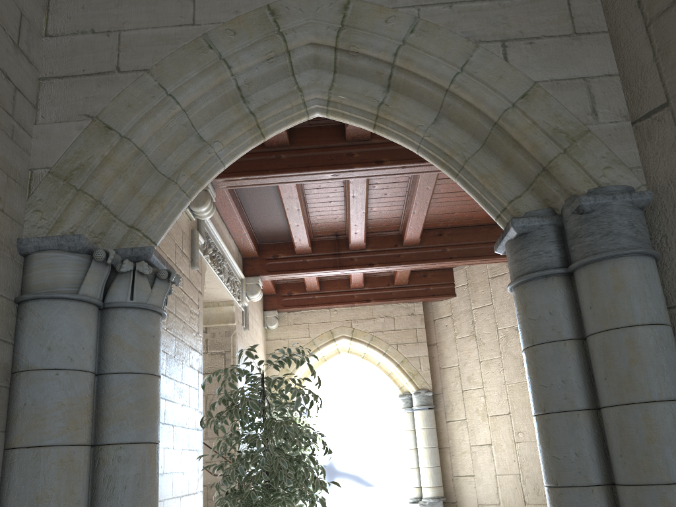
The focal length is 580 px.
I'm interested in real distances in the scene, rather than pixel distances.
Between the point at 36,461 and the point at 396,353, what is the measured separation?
618 cm

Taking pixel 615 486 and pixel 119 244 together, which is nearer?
pixel 615 486

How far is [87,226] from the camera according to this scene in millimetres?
2068

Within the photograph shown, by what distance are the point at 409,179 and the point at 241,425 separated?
2941 mm

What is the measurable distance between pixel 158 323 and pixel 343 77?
119 centimetres

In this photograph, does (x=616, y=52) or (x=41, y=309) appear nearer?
(x=41, y=309)

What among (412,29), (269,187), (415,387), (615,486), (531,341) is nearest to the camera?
(615,486)

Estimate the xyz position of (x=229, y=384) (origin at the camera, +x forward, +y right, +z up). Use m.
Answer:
(3.05, -0.57, -0.54)

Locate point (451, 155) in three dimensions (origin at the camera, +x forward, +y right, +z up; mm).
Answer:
(2229, 432, 478)

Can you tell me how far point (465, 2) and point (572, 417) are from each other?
156 cm

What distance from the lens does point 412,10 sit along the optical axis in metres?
2.22

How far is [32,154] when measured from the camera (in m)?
2.08

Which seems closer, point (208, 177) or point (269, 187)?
point (208, 177)

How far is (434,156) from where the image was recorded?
2.28 m

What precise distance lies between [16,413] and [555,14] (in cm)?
232

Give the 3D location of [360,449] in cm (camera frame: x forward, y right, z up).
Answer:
(912, 36, -263)

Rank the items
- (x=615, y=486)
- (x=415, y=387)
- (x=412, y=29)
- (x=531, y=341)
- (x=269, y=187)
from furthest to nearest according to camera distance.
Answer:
(x=415, y=387)
(x=269, y=187)
(x=412, y=29)
(x=531, y=341)
(x=615, y=486)

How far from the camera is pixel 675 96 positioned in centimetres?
198

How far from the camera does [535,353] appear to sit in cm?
202

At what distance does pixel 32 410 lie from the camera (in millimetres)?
1781

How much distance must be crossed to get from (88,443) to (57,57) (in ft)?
4.67

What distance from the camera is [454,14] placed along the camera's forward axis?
2.21 meters

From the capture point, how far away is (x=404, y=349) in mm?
7683
